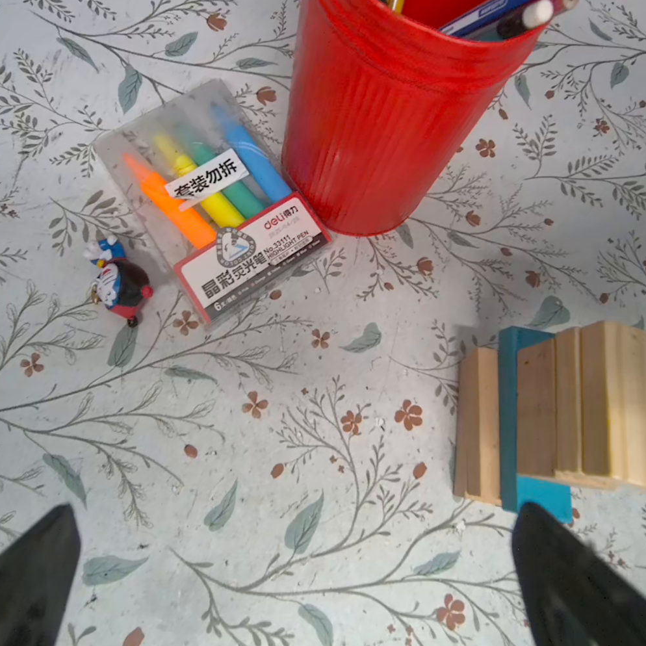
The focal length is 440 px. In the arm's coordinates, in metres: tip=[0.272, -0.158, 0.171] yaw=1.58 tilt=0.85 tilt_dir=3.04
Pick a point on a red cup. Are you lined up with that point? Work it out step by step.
Red cup: at (392, 88)
Spot straight below the gripper: (256, 491)
Offset right in the image: about 0.047 m
Offset up in the image: about 0.149 m
Image right, in the arm's axes = (cos(yaw), sin(yaw)) = (cos(1.58), sin(1.58)) = (-0.009, 1.000)
Image up, in the arm's axes = (-sin(yaw), cos(yaw)) = (-1.000, -0.009)
Move = offset right * image right + offset up * image up = 0.047 * (-0.009, 1.000) + 0.149 * (-1.000, -0.009) = (-0.149, 0.046) m
Target = tip + move = (0.272, -0.158) + (-0.149, 0.046) = (0.123, -0.112) m
Distance to move = sqrt((-0.149)^2 + 0.046^2) = 0.156 m
Lined up (within 0.02 m)? 0.156 >= 0.02, so no
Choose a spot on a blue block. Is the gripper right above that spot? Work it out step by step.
Blue block: at (522, 489)
Spot straight below the gripper: (256, 491)
Offset right in the image: about 0.129 m
Offset up in the image: about 0.001 m
Image right, in the arm's axes = (cos(yaw), sin(yaw)) = (cos(1.58), sin(1.58)) = (-0.009, 1.000)
Image up, in the arm's axes = (-sin(yaw), cos(yaw)) = (-1.000, -0.009)
Move = offset right * image right + offset up * image up = 0.129 * (-0.009, 1.000) + 0.001 * (-1.000, -0.009) = (-0.002, 0.129) m
Target = tip + move = (0.272, -0.158) + (-0.002, 0.129) = (0.270, -0.029) m
Distance to move = sqrt((-0.002)^2 + 0.129^2) = 0.129 m
Lined up (within 0.02 m)? 0.129 >= 0.02, so no
